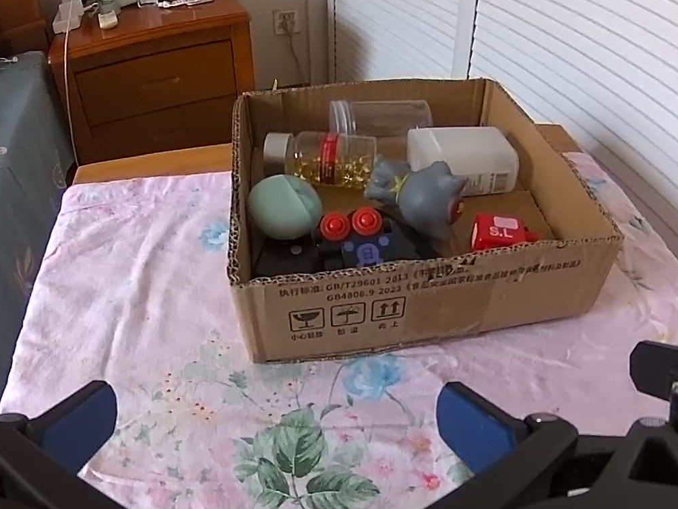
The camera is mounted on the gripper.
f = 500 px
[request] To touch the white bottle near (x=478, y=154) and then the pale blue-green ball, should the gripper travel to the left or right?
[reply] left
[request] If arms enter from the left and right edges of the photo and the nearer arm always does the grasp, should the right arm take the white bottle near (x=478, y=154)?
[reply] yes
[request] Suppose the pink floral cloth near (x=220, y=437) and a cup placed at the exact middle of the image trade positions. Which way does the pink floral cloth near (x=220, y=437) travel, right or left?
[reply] right
